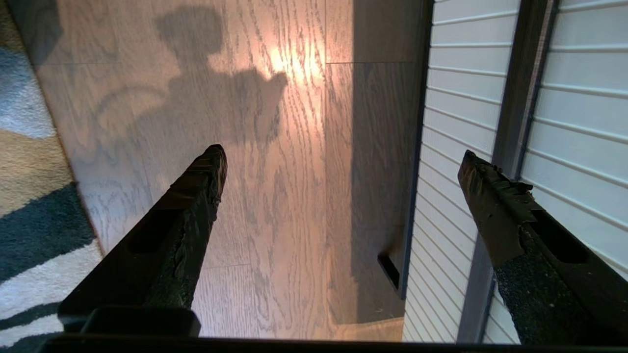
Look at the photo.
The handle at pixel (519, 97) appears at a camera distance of 0.202 m.
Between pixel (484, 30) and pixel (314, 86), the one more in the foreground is pixel (484, 30).
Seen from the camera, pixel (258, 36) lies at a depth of 0.404 m.
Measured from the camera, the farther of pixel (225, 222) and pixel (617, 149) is pixel (225, 222).
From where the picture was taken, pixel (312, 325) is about 0.598 m away.
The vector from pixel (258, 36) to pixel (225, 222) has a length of 0.273 m.
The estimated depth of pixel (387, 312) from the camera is 0.623 m.
